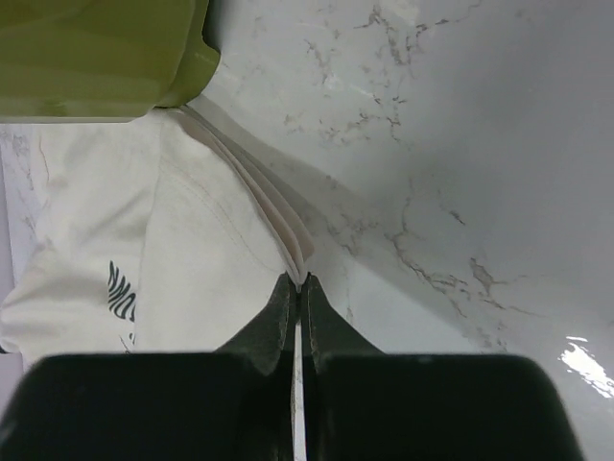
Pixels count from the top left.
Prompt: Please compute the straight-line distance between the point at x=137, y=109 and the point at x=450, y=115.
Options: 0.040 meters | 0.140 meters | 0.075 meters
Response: 0.140 meters

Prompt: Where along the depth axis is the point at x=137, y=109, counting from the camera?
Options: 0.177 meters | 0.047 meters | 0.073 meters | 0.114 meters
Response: 0.177 meters

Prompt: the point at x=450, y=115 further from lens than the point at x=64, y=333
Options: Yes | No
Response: No

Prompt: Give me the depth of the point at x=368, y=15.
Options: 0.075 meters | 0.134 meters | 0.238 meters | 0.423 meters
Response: 0.134 meters

